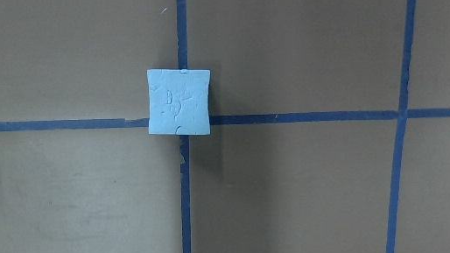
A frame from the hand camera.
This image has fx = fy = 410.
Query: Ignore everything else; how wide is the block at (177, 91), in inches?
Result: 2.1 inches or so.
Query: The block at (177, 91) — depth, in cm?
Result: Somewhere near 37.3 centimeters.
